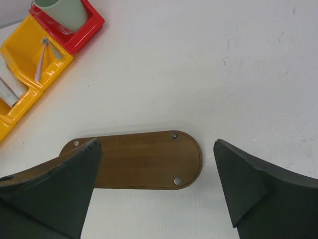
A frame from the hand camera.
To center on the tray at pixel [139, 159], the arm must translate left.
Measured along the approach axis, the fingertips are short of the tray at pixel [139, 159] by 0.087 m.
